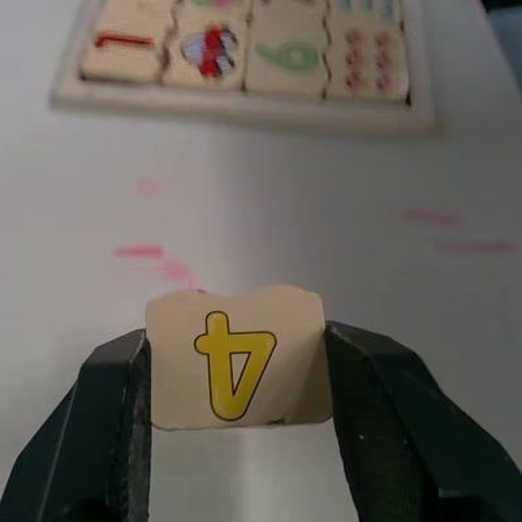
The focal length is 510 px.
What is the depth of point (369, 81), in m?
0.174
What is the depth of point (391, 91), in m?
0.173
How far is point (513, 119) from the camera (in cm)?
17.2
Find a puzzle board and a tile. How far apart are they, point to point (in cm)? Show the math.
Puzzle board: at (316, 51), depth ≈ 17.9 cm
Tile: at (207, 48), depth ≈ 17.9 cm
Gap in the image plane ≈ 3.9 cm
Depth gap = 17.9 - 17.9 = 0.0 cm
Straight-line distance = sqrt(gap in the image plane^2 + depth gap^2) = sqrt(3.9^2 + 0.0^2) = 3.9 cm
